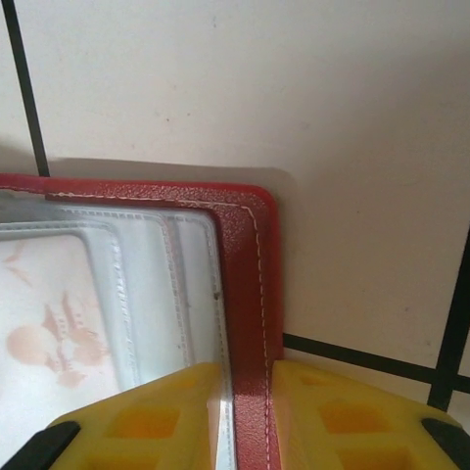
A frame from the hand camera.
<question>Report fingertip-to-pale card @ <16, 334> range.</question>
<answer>roughly 0.06 meters</answer>
